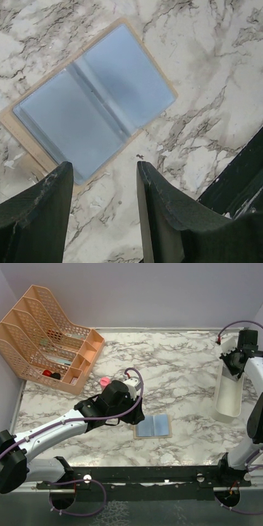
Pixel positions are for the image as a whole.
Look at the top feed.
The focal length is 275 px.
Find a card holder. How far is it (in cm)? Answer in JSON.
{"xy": [93, 105], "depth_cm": 26.0}
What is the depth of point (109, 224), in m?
0.29
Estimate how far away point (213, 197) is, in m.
0.34
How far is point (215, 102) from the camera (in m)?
0.33
